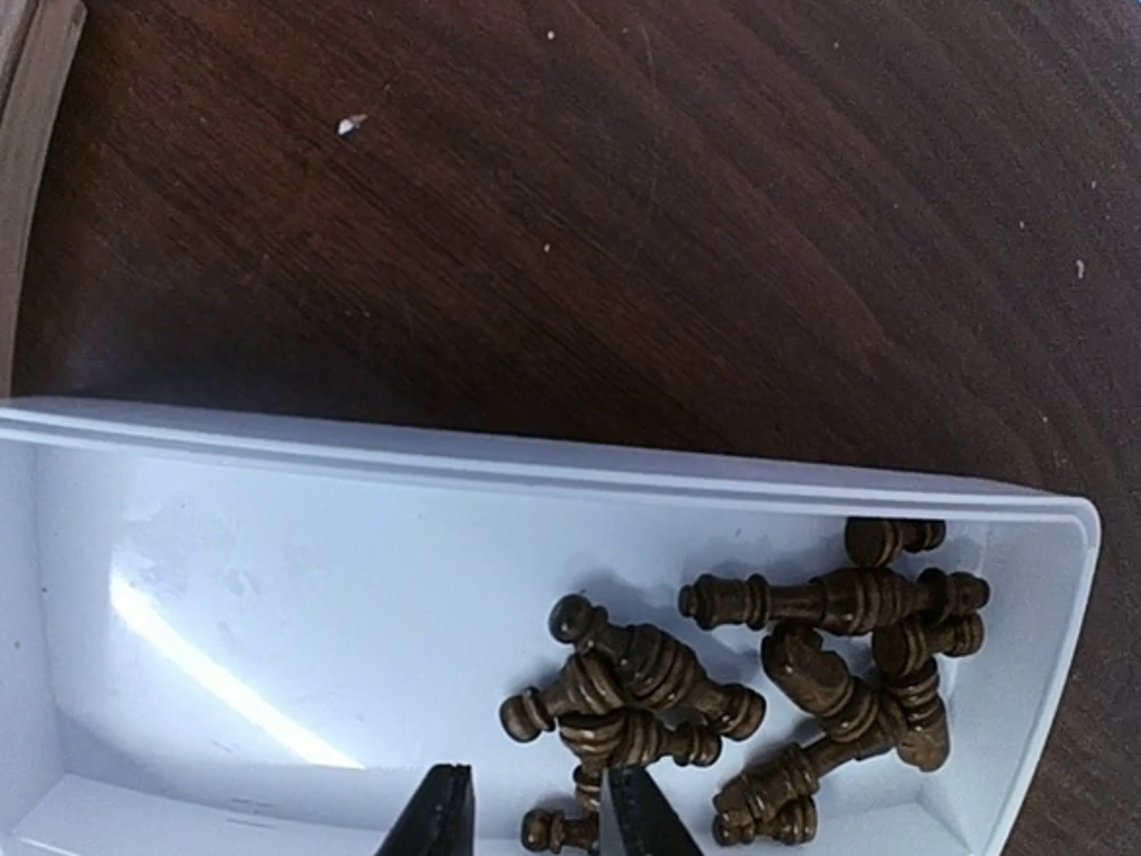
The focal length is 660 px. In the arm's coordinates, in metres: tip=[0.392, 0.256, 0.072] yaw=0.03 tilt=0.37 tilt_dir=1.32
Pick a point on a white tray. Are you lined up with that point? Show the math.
White tray: pixel (219, 628)
Going straight down, the gripper lands at: (511, 667)
Error right in the picture: about -0.069 m
Error up in the picture: about 0.011 m
Picture right, in the arm's axes = (cos(yaw), sin(yaw)) = (cos(0.03), sin(0.03)) = (1.000, 0.030)
Picture up, in the arm's axes = (-sin(yaw), cos(yaw)) = (-0.030, 1.000)
Move = error right * picture right + error up * picture up = -0.069 * (1.000, 0.030) + 0.011 * (-0.030, 1.000) = (-0.069, 0.009) m
New position = tip + move = (0.392, 0.256) + (-0.069, 0.009) = (0.323, 0.265) m
Length of the move = sqrt((-0.069)^2 + 0.009^2) = 0.070 m
Lined up (within 0.02 m)? 0.070 >= 0.02, so no
